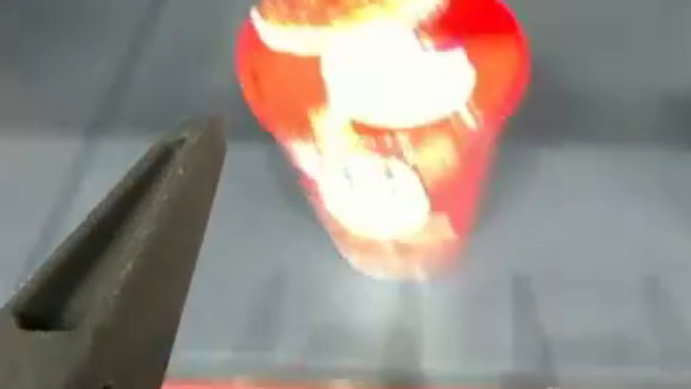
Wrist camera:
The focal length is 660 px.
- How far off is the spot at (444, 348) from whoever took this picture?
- About 28.3 cm
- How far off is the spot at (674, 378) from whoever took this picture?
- About 26.4 cm
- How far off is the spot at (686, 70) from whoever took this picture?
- About 36.8 cm
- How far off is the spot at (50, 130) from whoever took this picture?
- About 38.0 cm
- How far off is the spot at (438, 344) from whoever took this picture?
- About 28.4 cm
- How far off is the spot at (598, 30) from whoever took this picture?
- About 39.5 cm
